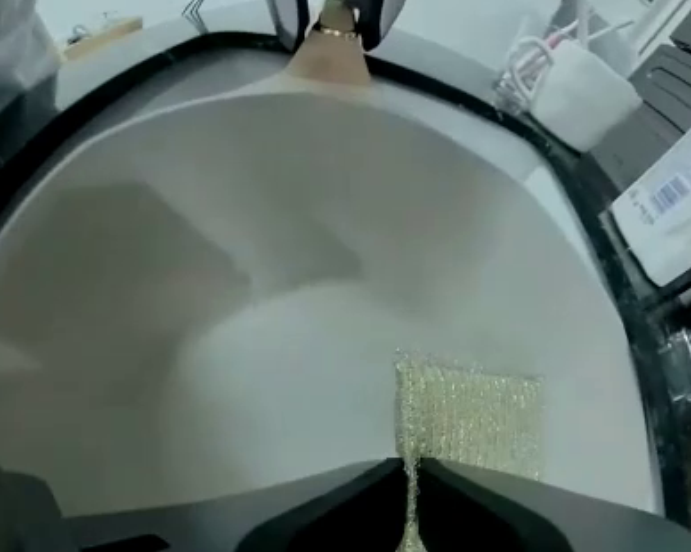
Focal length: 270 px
* **the pan at 209,333 depth estimate:** 15.7 cm
